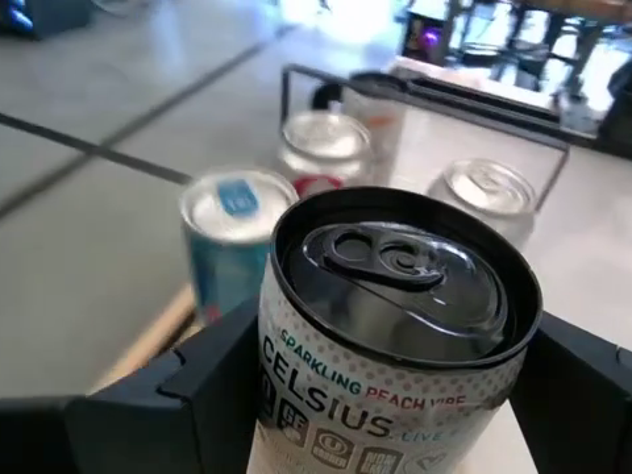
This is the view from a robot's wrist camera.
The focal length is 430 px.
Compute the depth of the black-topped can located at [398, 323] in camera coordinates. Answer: The camera sees the black-topped can located at [398, 323] at a depth of 7.6 cm.
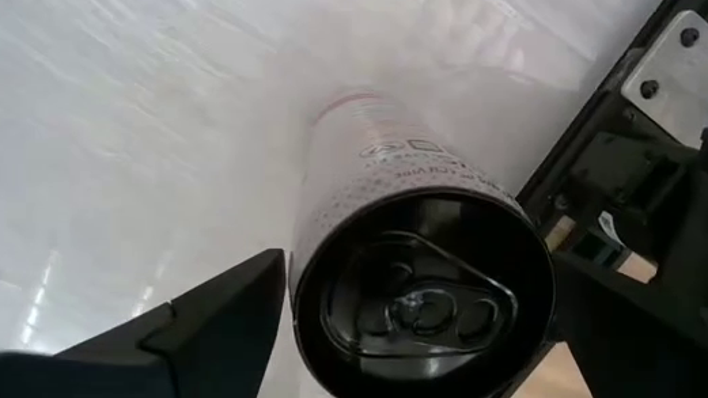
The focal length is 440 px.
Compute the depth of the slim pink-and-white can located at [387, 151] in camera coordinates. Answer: The camera sees the slim pink-and-white can located at [387, 151] at a depth of 9.8 cm.
